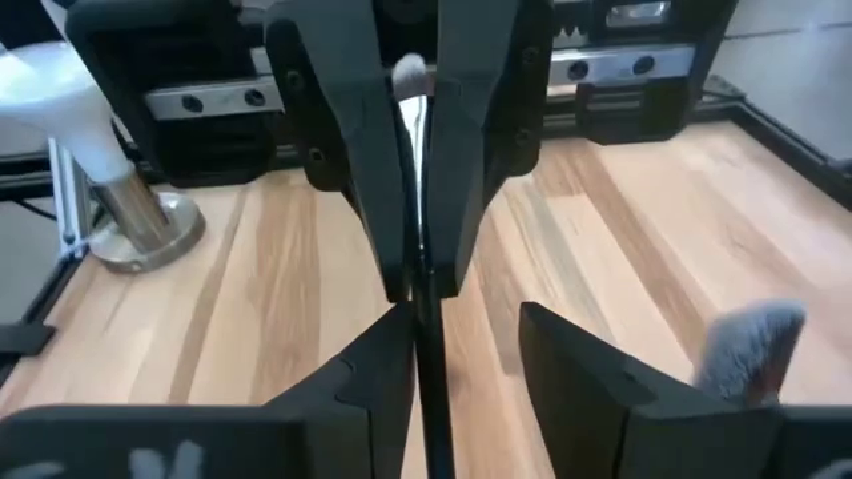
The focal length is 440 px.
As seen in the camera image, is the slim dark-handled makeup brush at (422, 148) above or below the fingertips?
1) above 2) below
1) above
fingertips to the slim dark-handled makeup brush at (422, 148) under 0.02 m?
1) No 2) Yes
1) No
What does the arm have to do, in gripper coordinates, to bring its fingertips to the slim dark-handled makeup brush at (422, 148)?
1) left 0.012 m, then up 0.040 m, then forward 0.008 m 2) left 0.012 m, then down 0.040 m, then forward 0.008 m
1) left 0.012 m, then up 0.040 m, then forward 0.008 m
